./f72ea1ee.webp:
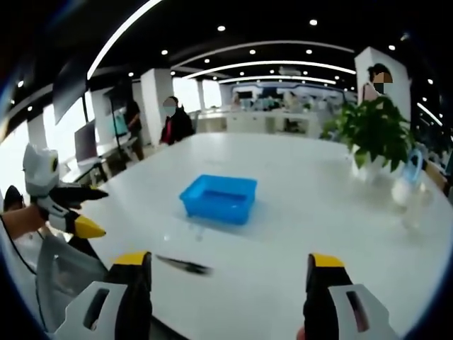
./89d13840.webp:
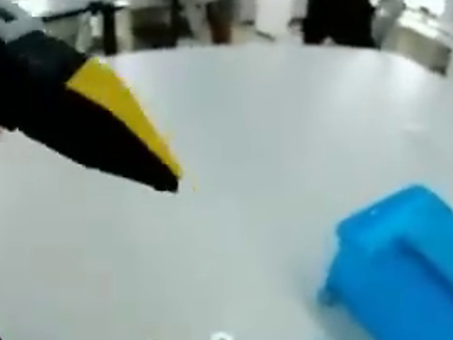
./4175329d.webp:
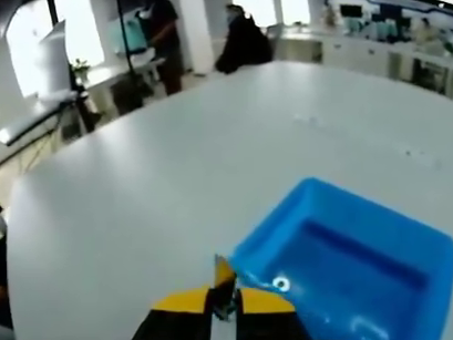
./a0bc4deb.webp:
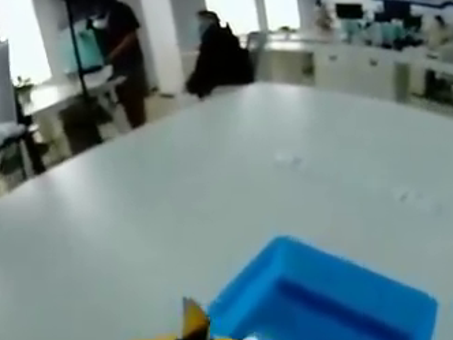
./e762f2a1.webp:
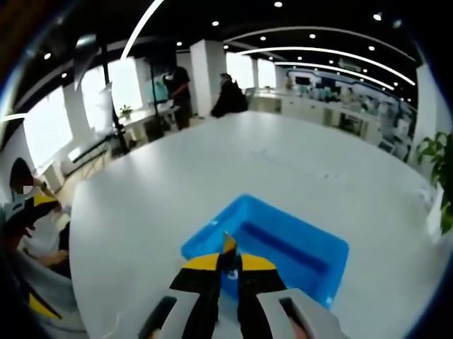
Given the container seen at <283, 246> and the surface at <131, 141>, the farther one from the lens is the surface at <131, 141>.
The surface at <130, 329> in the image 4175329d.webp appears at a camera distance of 0.165m.
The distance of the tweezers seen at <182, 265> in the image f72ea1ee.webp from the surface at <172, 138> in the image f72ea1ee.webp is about 1.746m.
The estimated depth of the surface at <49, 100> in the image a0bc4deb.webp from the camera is 1.776m.
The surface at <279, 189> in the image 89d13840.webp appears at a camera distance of 0.337m.
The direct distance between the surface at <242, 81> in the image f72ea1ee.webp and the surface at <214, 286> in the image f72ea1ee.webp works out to 5.831m.
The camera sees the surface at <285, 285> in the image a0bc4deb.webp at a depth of 0.270m.
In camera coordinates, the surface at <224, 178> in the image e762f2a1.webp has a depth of 0.351m.
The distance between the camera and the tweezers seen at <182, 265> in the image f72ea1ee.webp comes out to 0.241m.
